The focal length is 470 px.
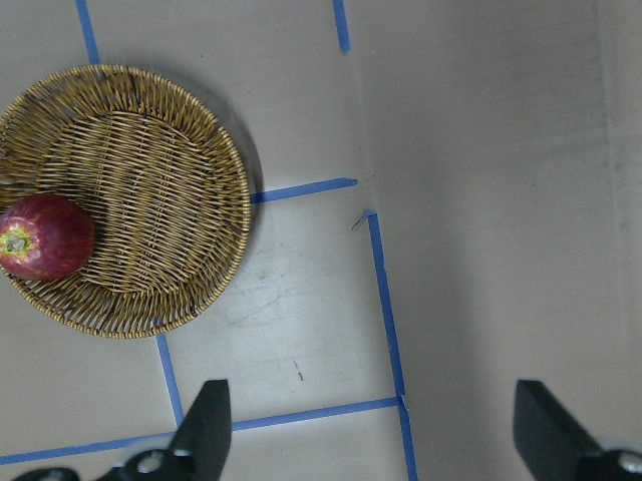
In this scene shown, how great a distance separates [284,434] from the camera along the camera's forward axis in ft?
1.66

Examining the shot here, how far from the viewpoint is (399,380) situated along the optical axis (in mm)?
493

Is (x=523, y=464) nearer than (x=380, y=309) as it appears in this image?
No

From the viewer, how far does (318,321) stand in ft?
1.58

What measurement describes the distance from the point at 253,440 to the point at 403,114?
374 mm

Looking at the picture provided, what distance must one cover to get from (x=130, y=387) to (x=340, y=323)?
0.23 metres

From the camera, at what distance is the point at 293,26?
0.43 metres

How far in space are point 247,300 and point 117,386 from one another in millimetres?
170

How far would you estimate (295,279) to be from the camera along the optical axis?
18.68 inches

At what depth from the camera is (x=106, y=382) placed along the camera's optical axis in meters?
0.50

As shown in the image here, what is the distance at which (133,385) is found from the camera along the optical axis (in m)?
0.50

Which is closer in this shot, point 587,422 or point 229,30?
point 229,30

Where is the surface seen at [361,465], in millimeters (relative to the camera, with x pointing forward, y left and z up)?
(510, -35, -246)

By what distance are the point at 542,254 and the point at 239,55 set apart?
13.84 inches

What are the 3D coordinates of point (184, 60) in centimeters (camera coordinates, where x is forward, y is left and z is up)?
(43.9, 13.6, 16.9)

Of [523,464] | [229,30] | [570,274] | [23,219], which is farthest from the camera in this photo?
[523,464]

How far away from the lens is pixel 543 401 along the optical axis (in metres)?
0.12

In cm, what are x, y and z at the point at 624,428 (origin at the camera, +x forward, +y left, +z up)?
(50.2, -31.8, -20.3)

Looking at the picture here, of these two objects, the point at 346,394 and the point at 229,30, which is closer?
the point at 229,30

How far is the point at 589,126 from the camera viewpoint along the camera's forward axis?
0.45 meters

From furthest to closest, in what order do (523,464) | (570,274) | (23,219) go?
(523,464) > (570,274) > (23,219)

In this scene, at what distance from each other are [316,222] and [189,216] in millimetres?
124

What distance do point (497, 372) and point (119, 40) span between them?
1.628 feet
